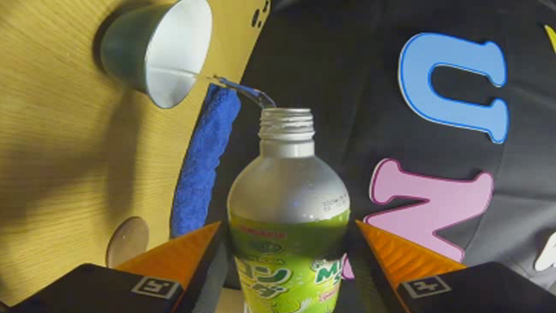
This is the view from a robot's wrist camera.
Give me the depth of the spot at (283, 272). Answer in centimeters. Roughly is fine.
I'd estimate 12 cm.
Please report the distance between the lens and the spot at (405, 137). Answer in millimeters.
It's roughly 515 mm from the lens.
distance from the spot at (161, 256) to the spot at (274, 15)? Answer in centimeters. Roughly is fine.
It comes to 59 cm.
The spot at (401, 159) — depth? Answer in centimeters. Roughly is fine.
52 cm from the camera.
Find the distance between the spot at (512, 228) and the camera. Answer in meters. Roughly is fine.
0.50 m.
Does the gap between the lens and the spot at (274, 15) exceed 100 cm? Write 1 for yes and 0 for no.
0
